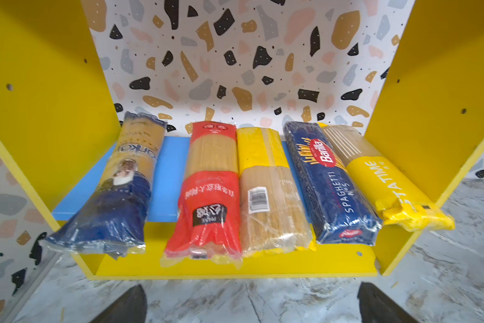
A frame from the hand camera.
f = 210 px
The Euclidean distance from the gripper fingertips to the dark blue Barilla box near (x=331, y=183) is 20.2 centimetres.
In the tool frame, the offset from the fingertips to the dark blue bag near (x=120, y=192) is 14.7 centimetres to the left, 3.1 centimetres down and 14.4 centimetres forward.
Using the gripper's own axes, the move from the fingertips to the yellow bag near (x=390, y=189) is 18.0 centimetres to the right, 4.7 centimetres down and 17.5 centimetres forward.
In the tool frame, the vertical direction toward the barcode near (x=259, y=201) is down.
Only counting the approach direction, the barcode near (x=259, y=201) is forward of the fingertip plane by 14.9 centimetres.
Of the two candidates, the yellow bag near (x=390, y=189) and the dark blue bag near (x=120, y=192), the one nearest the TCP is the dark blue bag.
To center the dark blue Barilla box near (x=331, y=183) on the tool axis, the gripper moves 10.1 centimetres to the right and 3.6 centimetres down.
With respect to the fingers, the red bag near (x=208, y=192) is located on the left.
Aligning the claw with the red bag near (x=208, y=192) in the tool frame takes 5.0 centimetres to the left and 3.3 centimetres down.
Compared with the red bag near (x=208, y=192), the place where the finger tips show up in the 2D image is lower.
